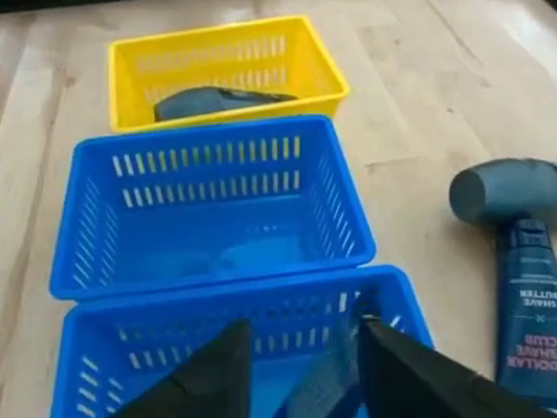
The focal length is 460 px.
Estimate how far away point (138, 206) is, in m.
0.30
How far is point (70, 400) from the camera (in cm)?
17.3
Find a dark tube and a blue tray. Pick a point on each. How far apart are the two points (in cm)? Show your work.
Dark tube: at (542, 366), depth: about 22.4 cm
Blue tray: at (210, 204), depth: about 30.8 cm
Gap in the image plane: about 19.4 cm
Depth gap = 30.8 - 22.4 = 8.4 cm
Straight-line distance = sqrt(gap in the image plane^2 + depth gap^2) = sqrt(19.4^2 + 8.4^2) = 21.1 cm
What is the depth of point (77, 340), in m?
0.19
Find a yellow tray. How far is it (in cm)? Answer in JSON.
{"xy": [264, 55], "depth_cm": 36.6}
